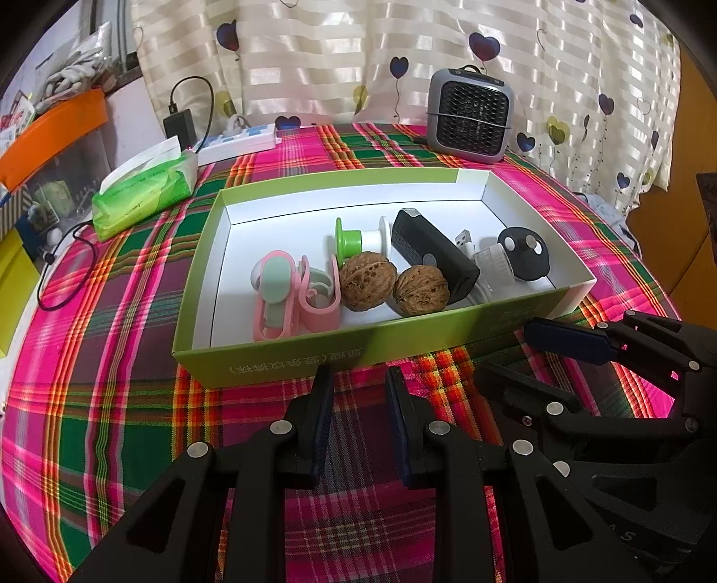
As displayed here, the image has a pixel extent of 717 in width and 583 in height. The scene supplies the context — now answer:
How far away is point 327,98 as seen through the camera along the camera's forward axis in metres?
0.391

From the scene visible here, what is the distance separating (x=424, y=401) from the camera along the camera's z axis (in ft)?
0.310

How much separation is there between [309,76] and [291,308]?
45.1 cm

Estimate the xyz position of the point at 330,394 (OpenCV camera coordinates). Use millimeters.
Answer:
(-11, 34, 100)

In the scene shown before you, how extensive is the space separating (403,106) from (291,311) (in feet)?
1.647

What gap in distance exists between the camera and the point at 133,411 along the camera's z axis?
0.109 metres

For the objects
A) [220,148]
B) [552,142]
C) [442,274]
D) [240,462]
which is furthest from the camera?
[552,142]

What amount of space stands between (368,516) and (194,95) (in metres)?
0.579

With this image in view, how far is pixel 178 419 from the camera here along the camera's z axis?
0.364 ft

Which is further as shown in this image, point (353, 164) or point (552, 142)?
point (552, 142)

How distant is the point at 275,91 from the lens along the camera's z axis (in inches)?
13.89

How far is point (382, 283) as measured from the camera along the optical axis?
0.136 m

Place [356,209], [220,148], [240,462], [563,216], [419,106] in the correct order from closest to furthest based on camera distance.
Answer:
[240,462] < [356,209] < [563,216] < [220,148] < [419,106]

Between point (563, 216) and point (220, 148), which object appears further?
point (220, 148)

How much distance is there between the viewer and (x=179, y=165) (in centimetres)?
23.1

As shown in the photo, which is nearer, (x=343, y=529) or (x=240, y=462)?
(x=240, y=462)

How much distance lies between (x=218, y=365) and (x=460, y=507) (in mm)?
104

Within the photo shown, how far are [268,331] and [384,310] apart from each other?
0.066 meters

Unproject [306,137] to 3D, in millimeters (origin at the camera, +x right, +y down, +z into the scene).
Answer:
(-86, -274, 388)

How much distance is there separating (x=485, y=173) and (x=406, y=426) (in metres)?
0.240

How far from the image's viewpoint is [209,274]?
0.154 metres

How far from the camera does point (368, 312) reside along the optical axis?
154mm

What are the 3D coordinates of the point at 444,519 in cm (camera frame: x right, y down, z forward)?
(1.9, 4.8, 4.6)
